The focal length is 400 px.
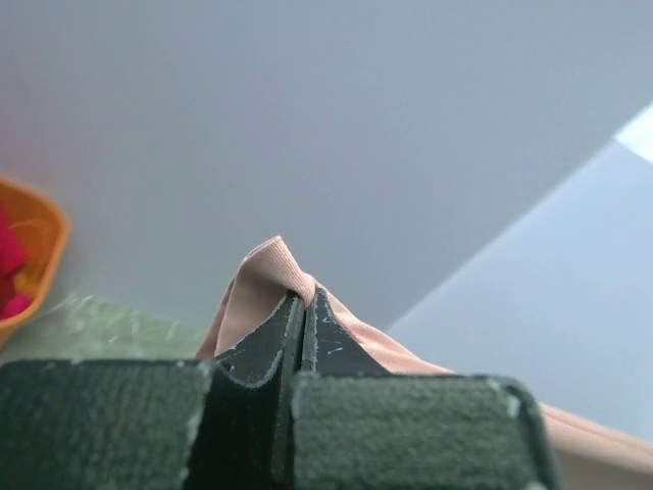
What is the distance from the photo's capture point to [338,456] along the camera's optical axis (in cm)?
3.0

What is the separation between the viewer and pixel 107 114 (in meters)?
0.569

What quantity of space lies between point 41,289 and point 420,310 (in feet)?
2.674

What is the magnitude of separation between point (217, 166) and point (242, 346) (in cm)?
61.5

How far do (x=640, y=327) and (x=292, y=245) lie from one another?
0.644m

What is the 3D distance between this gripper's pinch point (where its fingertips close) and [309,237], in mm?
664

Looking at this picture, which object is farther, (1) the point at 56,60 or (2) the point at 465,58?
(2) the point at 465,58

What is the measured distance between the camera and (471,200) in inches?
33.49

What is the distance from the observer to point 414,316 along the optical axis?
104.5 cm

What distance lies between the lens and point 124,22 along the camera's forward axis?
502 mm

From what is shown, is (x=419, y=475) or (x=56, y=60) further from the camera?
(x=56, y=60)

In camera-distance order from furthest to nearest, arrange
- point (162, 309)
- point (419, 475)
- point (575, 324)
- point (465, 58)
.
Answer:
point (162, 309) > point (575, 324) > point (465, 58) > point (419, 475)

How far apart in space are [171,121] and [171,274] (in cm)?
31.6

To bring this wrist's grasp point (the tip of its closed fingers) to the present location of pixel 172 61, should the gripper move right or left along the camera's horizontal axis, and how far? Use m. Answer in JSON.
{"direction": "left", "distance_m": 0.203}

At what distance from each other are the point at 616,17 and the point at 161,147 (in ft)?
2.524

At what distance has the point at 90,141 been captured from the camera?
0.587 metres

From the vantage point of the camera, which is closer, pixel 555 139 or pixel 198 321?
pixel 555 139

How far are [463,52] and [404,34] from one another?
110mm

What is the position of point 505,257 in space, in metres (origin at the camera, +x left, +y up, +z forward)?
(-0.419, -0.024, 0.922)

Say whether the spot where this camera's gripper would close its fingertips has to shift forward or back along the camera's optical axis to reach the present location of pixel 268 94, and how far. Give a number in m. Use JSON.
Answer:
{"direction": "forward", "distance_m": 0.454}

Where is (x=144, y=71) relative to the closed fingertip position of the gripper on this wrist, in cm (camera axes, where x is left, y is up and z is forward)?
(24.2, 25.9, 39.4)

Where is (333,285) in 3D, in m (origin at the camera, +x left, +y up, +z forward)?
(-0.019, -0.087, 0.922)

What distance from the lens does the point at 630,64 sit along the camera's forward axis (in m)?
0.720

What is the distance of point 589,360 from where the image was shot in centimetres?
72.2

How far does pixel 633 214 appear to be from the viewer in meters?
0.766

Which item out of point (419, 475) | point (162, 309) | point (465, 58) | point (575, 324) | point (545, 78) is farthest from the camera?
point (162, 309)

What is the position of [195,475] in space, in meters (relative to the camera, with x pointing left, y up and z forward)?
(0.011, -0.020, 0.035)
